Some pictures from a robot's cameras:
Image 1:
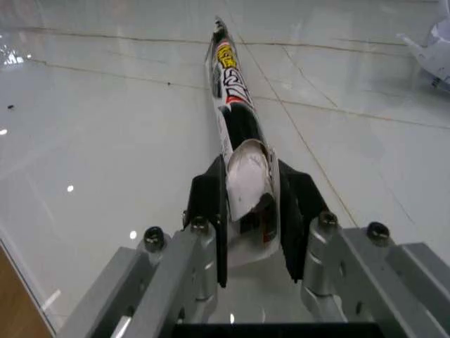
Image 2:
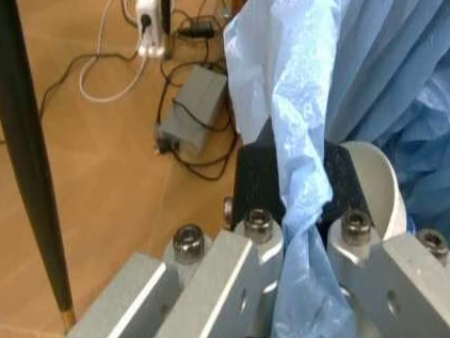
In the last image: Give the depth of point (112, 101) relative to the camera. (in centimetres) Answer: Around 116.9 centimeters
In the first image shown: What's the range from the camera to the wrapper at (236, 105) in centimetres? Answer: Around 15.1 centimeters
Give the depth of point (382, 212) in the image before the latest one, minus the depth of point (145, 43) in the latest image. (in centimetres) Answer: -113.2 centimeters
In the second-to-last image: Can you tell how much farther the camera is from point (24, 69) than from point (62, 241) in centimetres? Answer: Around 14.9 centimeters
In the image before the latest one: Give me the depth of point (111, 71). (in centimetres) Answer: Around 24.0 centimeters
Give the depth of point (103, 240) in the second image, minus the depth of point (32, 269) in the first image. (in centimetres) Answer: 83.1 centimeters
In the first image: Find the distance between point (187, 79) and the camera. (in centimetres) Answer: Around 21.9 centimeters
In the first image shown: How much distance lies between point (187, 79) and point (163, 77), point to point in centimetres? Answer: Around 2.5 centimeters
